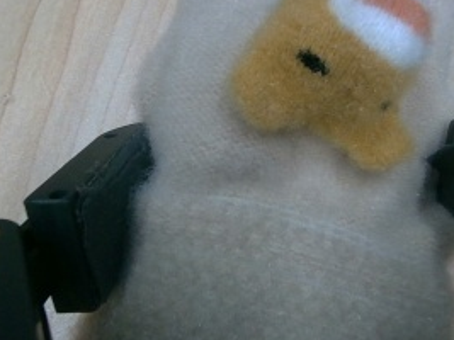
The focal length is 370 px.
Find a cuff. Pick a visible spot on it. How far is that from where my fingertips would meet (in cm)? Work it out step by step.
Where the fingertips would meet: at (307, 170), depth ~ 11.2 cm
Cuff: at (279, 243), depth ~ 7.1 cm
Ahead = object depth - fingertip depth = 7.1 - 11.2 = -4.1 cm
Right of the fingertips ~ -0.9 cm
Down from the fingertips ~ 1.2 cm
Straight-line distance = sqrt(ahead**2 + right**2 + down**2) = sqrt((-4.1)**2 + (-0.9)**2 + 1.2**2) = 4.4 cm
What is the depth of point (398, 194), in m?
0.085
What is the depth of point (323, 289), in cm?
7.0
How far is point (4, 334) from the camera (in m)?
0.044
